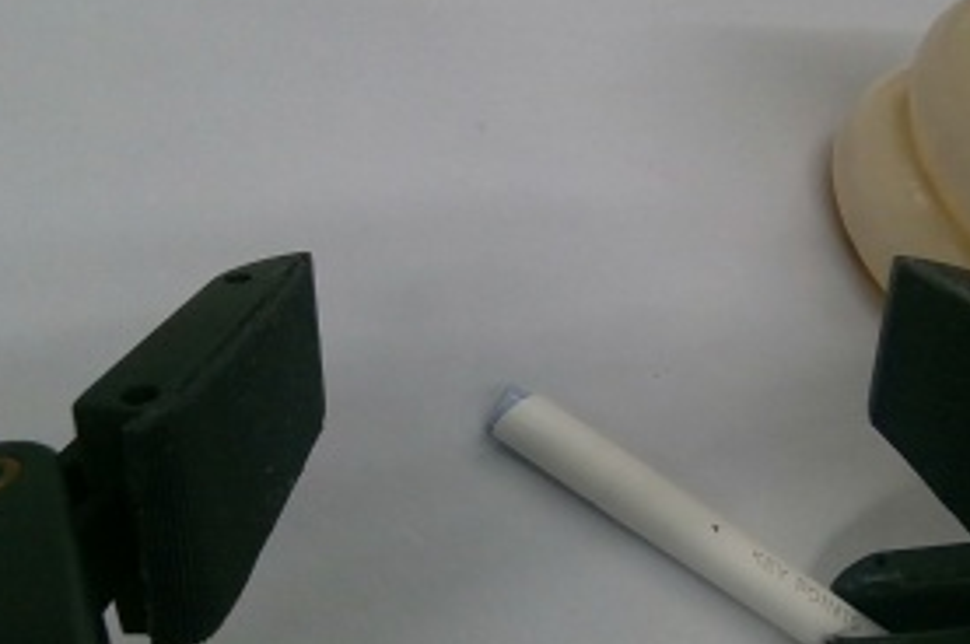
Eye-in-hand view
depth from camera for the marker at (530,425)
16 cm.
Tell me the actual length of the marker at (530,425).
9 cm.
